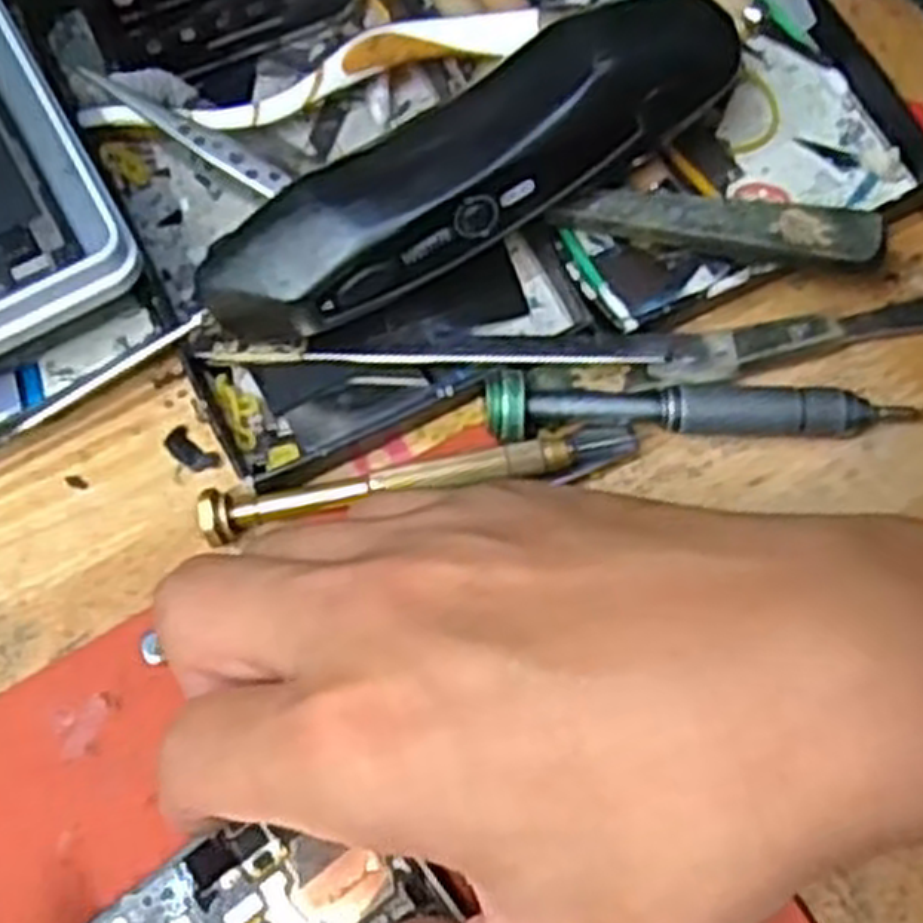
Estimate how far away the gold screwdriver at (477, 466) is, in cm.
28.8
